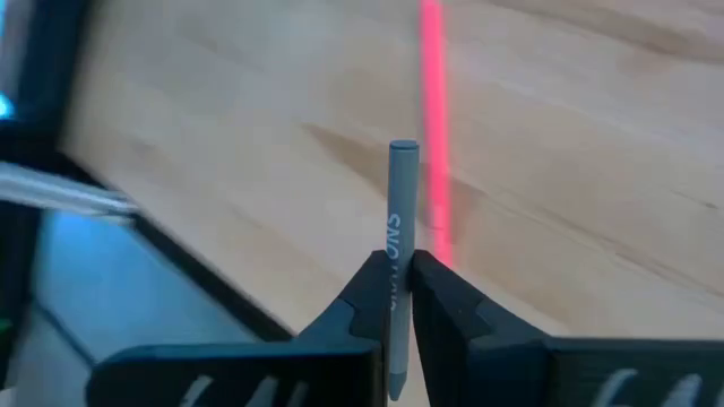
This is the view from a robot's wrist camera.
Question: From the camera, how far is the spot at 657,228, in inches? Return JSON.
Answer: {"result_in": 6.0}

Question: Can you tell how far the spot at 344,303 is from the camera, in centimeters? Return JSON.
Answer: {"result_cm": 7.4}

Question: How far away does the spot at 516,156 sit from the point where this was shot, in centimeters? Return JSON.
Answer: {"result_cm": 17.4}

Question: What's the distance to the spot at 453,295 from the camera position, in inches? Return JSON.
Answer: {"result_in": 3.0}

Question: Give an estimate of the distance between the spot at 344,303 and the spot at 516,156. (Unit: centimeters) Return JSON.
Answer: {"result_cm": 13.3}

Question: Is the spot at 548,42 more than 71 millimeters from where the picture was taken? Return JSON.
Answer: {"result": true}

